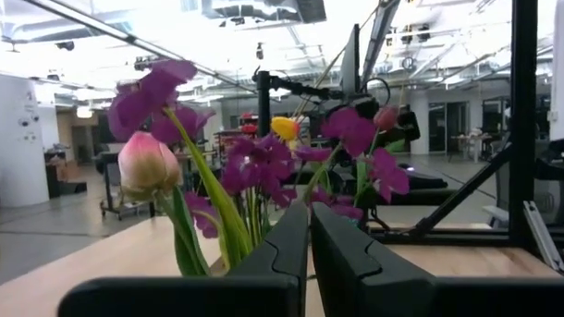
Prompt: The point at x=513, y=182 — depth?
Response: 640 millimetres

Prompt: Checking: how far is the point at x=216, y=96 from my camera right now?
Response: 4426 millimetres

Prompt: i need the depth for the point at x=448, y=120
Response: 4218 millimetres

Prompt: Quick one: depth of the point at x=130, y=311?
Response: 35 millimetres

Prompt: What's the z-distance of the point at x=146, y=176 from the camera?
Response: 182 millimetres

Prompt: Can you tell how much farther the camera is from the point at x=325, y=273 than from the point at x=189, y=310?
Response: 45 millimetres

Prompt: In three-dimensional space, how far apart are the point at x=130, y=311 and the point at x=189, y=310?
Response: 7 millimetres

